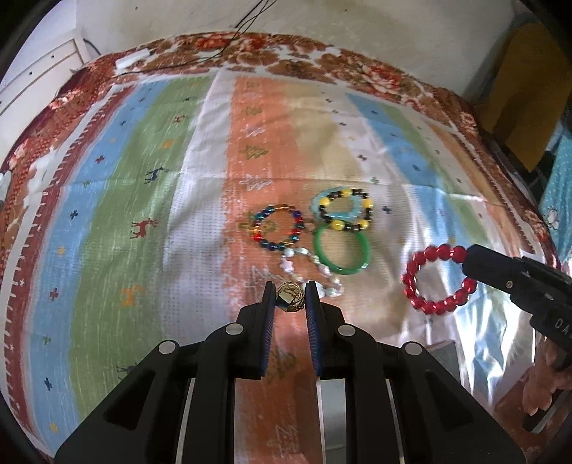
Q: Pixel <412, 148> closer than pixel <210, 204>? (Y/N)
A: N
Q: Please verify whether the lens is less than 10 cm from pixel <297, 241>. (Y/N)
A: N
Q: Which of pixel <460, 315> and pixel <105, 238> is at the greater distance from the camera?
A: pixel <460, 315>
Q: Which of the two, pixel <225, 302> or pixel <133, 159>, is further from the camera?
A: pixel <133, 159>
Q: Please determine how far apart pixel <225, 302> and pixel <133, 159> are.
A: roughly 26.7 cm
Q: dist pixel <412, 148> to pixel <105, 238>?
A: roughly 62.4 cm
